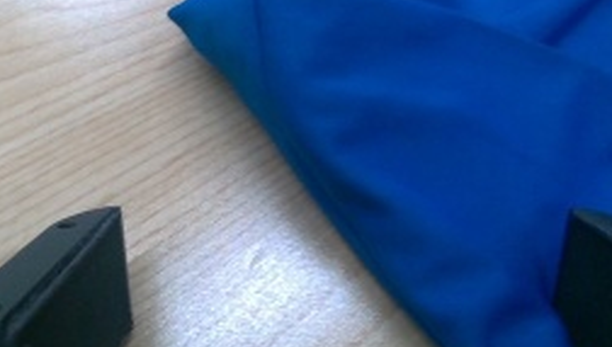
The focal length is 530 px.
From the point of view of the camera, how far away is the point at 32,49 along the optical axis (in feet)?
0.429

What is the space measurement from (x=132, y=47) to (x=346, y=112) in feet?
0.210

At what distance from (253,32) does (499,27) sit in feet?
0.193

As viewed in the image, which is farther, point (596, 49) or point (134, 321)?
point (596, 49)

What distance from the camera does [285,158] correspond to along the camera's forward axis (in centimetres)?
11.7

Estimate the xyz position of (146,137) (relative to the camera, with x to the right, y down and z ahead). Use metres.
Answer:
(-0.036, -0.008, 0.120)

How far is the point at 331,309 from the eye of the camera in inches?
4.00

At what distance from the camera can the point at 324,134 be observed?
97 mm

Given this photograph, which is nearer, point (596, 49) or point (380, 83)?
point (380, 83)

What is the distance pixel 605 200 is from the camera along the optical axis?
0.102 m

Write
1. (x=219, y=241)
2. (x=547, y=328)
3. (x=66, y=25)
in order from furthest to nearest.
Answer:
(x=66, y=25) → (x=219, y=241) → (x=547, y=328)

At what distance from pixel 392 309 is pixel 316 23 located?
5.7 cm

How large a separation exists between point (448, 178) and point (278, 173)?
0.037 metres

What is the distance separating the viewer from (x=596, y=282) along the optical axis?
8.0 centimetres

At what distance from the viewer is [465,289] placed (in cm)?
8.7

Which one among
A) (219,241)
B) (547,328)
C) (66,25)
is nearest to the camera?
(547,328)

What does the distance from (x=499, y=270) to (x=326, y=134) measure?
38 millimetres

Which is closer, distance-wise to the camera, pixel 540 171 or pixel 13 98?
pixel 540 171

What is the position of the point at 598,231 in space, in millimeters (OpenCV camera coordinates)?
(44, 9, 80)

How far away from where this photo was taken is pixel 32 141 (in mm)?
118

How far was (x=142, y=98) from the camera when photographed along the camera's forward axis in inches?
4.91

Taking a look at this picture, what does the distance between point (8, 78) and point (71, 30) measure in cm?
2.0

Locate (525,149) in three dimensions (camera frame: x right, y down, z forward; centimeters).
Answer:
(4.2, -0.5, 10.3)
